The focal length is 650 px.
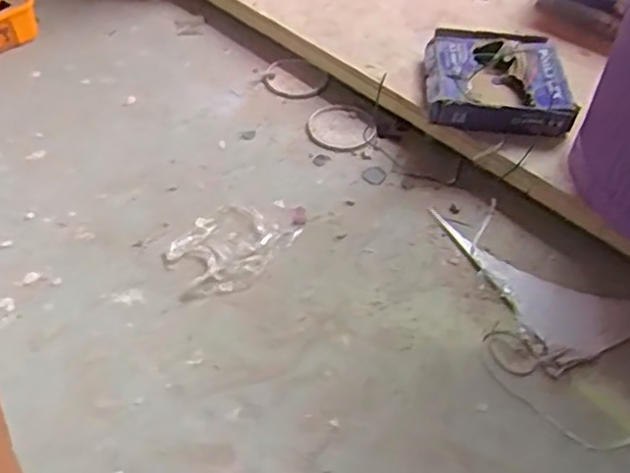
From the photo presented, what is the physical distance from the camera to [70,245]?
3.880ft

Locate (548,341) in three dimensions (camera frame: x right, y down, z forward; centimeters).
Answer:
(38.2, 17.3, 106.5)

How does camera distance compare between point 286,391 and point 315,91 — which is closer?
point 286,391

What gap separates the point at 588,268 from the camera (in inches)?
46.74

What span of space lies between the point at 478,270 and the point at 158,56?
3.101ft

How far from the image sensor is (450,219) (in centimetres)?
128.1

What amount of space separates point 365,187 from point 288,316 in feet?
1.177

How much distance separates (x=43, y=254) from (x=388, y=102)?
75.6 cm

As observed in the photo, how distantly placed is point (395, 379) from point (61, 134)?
0.903 metres

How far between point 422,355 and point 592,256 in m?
0.395

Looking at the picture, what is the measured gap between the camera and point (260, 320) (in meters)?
1.098

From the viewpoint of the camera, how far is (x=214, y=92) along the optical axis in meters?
1.521

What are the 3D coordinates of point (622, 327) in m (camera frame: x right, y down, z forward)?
(0.515, 0.152, 1.087)

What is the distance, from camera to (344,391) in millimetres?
1003

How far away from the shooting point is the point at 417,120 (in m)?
1.379

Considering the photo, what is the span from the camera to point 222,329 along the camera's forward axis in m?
1.091

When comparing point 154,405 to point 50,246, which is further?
point 50,246

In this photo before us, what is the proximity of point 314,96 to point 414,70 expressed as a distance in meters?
0.232

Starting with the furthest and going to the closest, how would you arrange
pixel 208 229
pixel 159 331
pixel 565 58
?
pixel 565 58, pixel 208 229, pixel 159 331

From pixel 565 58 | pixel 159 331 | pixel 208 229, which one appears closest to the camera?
pixel 159 331

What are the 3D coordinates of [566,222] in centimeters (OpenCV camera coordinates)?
(46.8, -2.6, 120.7)

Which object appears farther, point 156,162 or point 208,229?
point 156,162

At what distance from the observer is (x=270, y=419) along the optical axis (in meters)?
0.965
